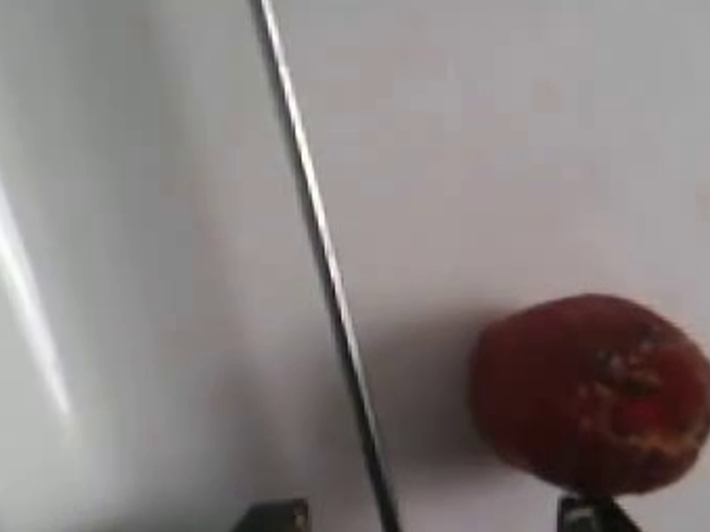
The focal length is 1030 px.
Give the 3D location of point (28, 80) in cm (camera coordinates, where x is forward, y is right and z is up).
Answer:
(11.7, -3.5, 2.0)

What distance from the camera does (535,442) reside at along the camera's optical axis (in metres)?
0.118

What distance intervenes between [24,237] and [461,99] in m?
0.053

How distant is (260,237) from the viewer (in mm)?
125

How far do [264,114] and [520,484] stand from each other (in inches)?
2.34

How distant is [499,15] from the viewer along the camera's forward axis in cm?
12.5

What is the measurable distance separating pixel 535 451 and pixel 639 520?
33 mm

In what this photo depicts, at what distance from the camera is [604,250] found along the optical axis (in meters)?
0.133

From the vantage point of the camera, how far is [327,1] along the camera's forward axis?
0.398ft

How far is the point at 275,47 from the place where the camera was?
12.1cm

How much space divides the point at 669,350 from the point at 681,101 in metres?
0.036

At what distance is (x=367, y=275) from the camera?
128mm

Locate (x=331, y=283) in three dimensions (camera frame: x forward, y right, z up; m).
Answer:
(0.127, -0.003, -0.002)

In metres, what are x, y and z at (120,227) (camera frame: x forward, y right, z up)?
(0.121, -0.027, 0.004)

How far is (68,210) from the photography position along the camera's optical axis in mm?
120

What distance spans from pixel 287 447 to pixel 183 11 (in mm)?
53

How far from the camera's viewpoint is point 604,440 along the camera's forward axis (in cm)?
11.3

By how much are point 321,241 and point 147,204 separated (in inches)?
0.82
